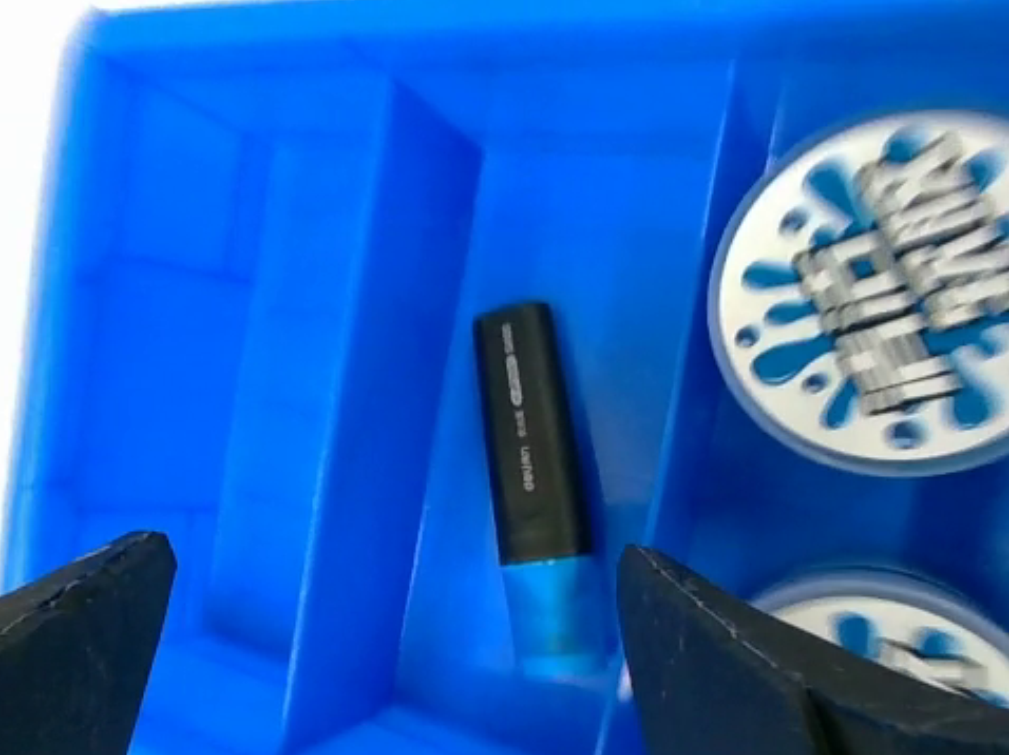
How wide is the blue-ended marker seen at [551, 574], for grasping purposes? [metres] about 0.025 metres
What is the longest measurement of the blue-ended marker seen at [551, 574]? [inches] about 4.2 inches
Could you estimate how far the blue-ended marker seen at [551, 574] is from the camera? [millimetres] about 228 millimetres
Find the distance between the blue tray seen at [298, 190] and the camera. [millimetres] about 284 millimetres
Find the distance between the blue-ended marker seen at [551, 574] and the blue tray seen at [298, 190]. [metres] about 0.158 metres
